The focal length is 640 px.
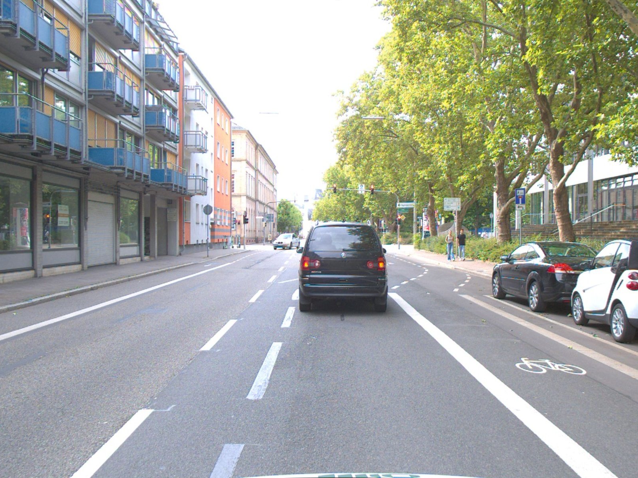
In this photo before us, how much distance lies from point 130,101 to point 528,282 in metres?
19.4

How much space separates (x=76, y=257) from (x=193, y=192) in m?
17.9

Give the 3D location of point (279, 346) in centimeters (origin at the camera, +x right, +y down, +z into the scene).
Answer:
(-54, 140, 878)

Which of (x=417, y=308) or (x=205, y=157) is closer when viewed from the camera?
(x=417, y=308)

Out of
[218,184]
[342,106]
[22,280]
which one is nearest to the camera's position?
[22,280]

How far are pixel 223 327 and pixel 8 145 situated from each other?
10.0m

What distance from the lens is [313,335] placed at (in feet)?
32.0

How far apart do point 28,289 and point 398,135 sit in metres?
36.8

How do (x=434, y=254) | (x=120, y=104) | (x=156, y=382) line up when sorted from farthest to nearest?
(x=434, y=254) > (x=120, y=104) > (x=156, y=382)

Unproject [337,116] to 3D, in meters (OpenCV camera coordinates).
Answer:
(1.41, -8.77, 48.31)

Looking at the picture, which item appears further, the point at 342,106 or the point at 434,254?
the point at 342,106

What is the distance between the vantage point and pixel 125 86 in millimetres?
26269

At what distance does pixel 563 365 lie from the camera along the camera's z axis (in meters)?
7.72

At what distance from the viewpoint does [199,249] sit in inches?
1890

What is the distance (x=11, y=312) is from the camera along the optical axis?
1378 cm

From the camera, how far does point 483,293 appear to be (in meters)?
17.3

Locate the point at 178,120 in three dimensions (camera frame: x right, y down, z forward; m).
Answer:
(-7.94, -6.42, 36.62)

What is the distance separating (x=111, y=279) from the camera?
70.1ft

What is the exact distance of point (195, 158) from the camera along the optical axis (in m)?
45.7

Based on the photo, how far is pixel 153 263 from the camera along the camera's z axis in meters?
31.6

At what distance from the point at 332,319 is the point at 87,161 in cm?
1656

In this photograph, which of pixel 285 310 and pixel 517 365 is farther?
pixel 285 310

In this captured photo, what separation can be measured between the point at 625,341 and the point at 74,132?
54.1ft
